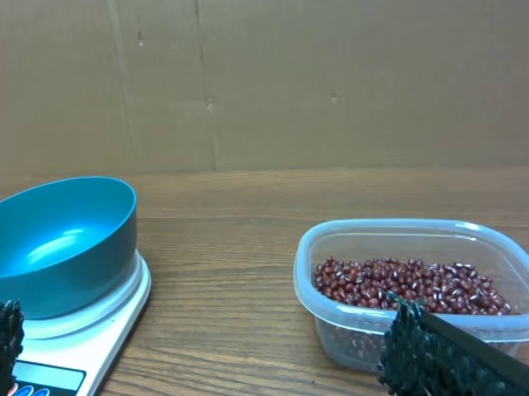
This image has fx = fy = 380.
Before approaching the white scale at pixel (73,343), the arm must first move 11.3 cm left and 17.9 cm down.
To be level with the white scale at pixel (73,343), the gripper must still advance 15.6 cm.
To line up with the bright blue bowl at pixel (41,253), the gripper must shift left.
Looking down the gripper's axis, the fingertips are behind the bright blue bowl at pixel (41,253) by 26.4 cm.
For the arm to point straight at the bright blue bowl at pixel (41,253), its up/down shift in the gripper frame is 16.5 cm down.
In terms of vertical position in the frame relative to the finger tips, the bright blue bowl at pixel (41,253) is further up.
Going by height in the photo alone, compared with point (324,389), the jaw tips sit higher.
